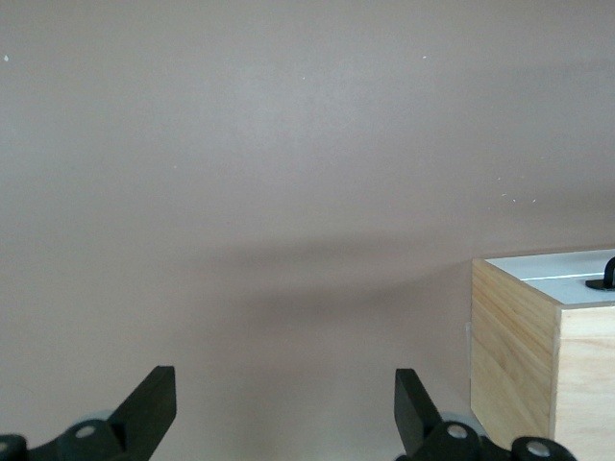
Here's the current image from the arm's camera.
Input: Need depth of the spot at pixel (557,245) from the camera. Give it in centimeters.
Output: 55.8 centimeters
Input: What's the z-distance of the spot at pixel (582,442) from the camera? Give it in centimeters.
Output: 38.0 centimeters
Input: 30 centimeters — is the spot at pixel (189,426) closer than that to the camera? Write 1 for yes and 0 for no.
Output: 0
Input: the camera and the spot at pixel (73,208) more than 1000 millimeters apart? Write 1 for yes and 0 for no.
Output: 0
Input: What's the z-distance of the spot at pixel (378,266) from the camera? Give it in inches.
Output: 22.2 inches
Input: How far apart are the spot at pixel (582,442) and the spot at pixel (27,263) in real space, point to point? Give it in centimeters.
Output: 75.2 centimeters
